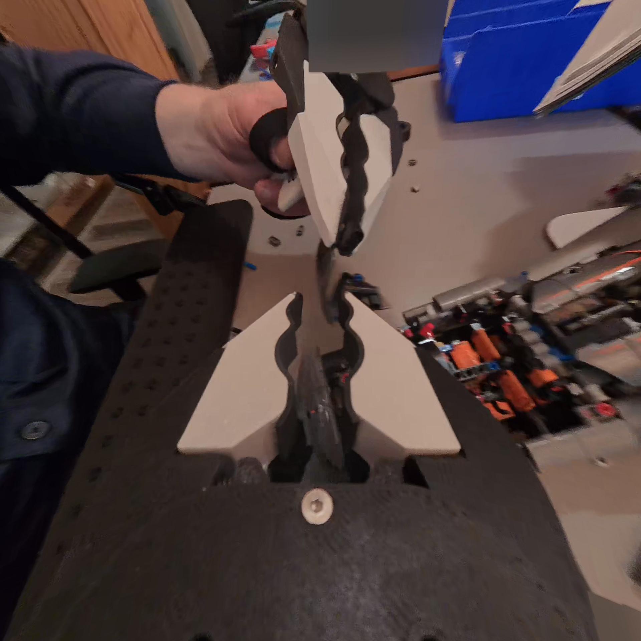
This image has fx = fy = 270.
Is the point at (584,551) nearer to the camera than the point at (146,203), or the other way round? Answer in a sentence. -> Between the point at (146,203) and the point at (584,551), the lens is nearest to the point at (584,551).
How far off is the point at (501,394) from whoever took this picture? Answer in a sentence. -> From the lens, the point at (501,394) is about 163 mm away.
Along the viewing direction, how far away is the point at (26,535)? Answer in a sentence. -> The z-distance from the camera to the point at (26,535) is 214 mm.
